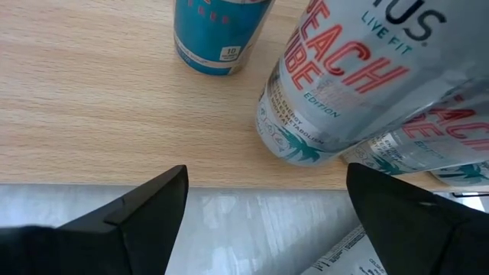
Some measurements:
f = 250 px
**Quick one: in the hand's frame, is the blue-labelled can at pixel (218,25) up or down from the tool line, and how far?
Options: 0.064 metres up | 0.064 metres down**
0.064 metres up

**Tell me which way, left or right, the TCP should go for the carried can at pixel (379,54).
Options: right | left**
right

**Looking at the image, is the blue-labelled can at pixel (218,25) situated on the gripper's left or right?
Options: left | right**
left

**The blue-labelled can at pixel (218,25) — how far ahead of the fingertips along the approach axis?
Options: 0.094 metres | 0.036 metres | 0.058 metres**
0.036 metres

